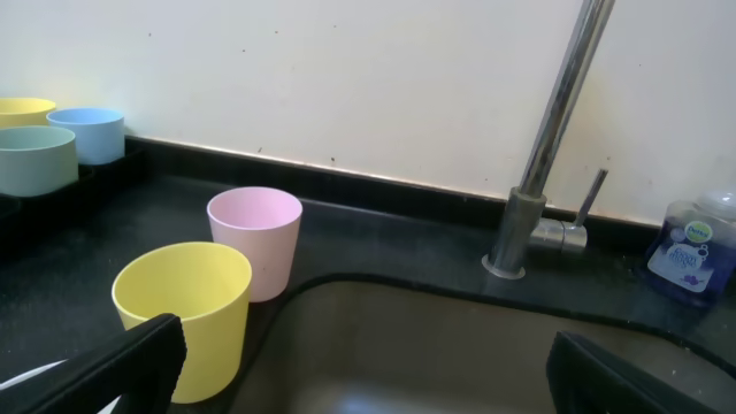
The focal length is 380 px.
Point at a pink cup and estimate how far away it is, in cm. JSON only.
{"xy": [255, 239], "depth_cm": 28.8}
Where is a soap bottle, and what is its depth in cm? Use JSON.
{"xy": [690, 248], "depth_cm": 38.6}
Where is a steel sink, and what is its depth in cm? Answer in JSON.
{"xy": [461, 344], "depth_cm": 31.6}
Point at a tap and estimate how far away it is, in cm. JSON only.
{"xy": [552, 137], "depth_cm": 34.4}
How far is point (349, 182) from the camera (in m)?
0.481
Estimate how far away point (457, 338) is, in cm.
32.2
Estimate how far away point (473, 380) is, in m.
0.287
